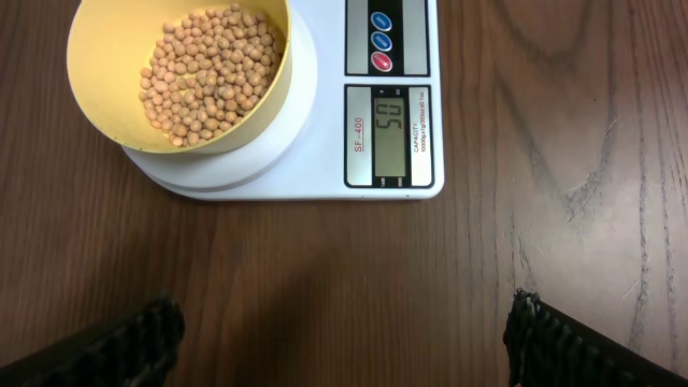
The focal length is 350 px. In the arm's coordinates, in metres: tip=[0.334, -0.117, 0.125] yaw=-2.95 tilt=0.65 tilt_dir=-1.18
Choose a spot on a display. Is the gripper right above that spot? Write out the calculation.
Display: at (390, 149)
Spot straight below the gripper: (375, 284)
Error right in the image ~ 0.011 m
Error up in the image ~ 0.081 m
Image right, in the arm's axes = (cos(yaw), sin(yaw)) = (cos(-2.95), sin(-2.95)) = (-0.982, -0.190)
Image up, in the arm's axes = (-sin(yaw), cos(yaw)) = (0.190, -0.982)
Move = error right * image right + error up * image up = 0.011 * (-0.982, -0.190) + 0.081 * (0.190, -0.982) = (0.005, -0.082) m
Target = tip + move = (0.334, -0.117) + (0.005, -0.082) = (0.339, -0.199) m
Distance to move = sqrt(0.005**2 + (-0.082)**2) = 0.082 m
Lined up (within 0.02 m)? 0.082 >= 0.02, so no
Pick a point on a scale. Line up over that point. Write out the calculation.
Scale: at (347, 145)
Spot straight below the gripper: (375, 284)
Error right in the image ~ -0.015 m
Error up in the image ~ 0.084 m
Image right, in the arm's axes = (cos(yaw), sin(yaw)) = (cos(-2.95), sin(-2.95)) = (-0.982, -0.190)
Image up, in the arm's axes = (-sin(yaw), cos(yaw)) = (0.190, -0.982)
Move = error right * image right + error up * image up = -0.015 * (-0.982, -0.190) + 0.084 * (0.190, -0.982) = (0.031, -0.080) m
Target = tip + move = (0.334, -0.117) + (0.031, -0.080) = (0.365, -0.197) m
Distance to move = sqrt(0.031**2 + (-0.080)**2) = 0.086 m
Already lined up (within 0.02 m)? 0.086 >= 0.02, so no
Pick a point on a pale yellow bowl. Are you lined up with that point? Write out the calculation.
Pale yellow bowl: at (115, 32)
Spot straight below the gripper: (375, 284)
Error right in the image ~ -0.140 m
Error up in the image ~ 0.139 m
Image right, in the arm's axes = (cos(yaw), sin(yaw)) = (cos(-2.95), sin(-2.95)) = (-0.982, -0.190)
Image up, in the arm's axes = (-sin(yaw), cos(yaw)) = (0.190, -0.982)
Move = error right * image right + error up * image up = -0.140 * (-0.982, -0.190) + 0.139 * (0.190, -0.982) = (0.164, -0.110) m
Target = tip + move = (0.334, -0.117) + (0.164, -0.110) = (0.498, -0.227) m
Distance to move = sqrt(0.164**2 + (-0.110)**2) = 0.197 m
Lined up (within 0.02 m)? 0.197 >= 0.02, so no
